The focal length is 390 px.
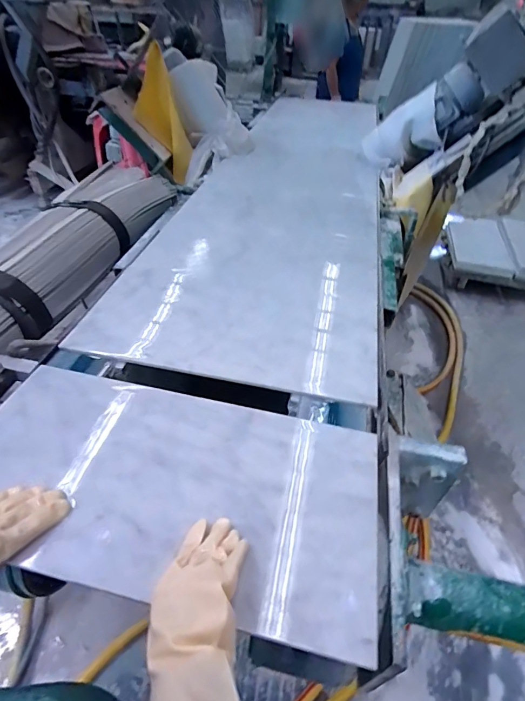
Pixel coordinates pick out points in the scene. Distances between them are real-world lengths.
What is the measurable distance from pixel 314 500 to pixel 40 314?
0.876m

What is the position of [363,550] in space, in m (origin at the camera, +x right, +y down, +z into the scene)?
(0.127, 0.250, 0.485)

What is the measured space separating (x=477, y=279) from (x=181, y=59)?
1728 mm

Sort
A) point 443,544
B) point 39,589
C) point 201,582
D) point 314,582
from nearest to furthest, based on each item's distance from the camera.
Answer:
point 201,582 → point 314,582 → point 39,589 → point 443,544

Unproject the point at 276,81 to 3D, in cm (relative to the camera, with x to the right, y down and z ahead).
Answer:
(7.8, -146.9, 212.1)

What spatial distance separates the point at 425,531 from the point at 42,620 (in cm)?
114.4

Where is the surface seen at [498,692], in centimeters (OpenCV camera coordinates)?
(60.2, 87.0, 98.8)

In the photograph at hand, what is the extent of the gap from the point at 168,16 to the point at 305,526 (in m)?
2.234

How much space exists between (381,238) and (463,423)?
90.2 cm

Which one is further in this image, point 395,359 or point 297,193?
point 395,359

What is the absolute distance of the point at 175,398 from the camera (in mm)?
663

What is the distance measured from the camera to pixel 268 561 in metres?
0.473

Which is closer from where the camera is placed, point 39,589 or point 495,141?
point 39,589

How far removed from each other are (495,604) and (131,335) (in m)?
0.731

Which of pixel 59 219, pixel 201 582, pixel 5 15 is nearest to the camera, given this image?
pixel 201 582

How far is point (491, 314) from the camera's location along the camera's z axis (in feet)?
6.526

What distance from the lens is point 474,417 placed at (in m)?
1.573

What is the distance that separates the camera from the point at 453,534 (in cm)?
125.7

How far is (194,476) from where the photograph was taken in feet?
1.820

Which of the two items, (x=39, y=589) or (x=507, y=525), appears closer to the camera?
(x=39, y=589)

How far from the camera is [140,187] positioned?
4.068 feet

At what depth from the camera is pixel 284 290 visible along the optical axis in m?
0.886

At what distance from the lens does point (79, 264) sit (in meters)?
1.074
